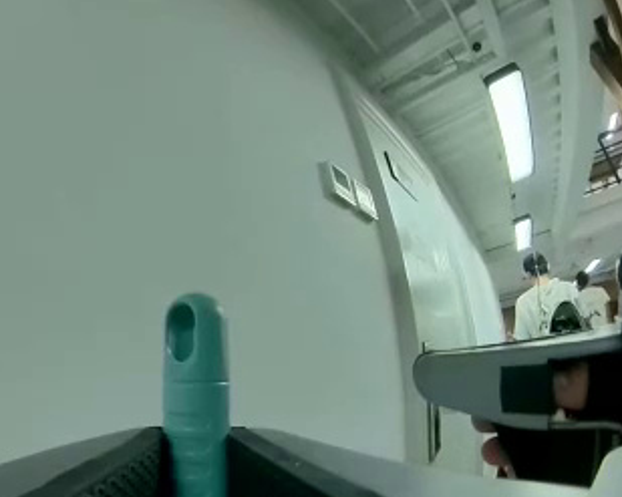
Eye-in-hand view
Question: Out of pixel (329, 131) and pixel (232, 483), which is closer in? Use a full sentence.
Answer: Between pixel (232, 483) and pixel (329, 131), the nearer to the camera turns out to be pixel (232, 483).

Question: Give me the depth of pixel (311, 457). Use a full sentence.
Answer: Pixel (311, 457) has a depth from the camera of 8.1 cm.

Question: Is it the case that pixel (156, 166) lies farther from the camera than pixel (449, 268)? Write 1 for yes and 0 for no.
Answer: 0

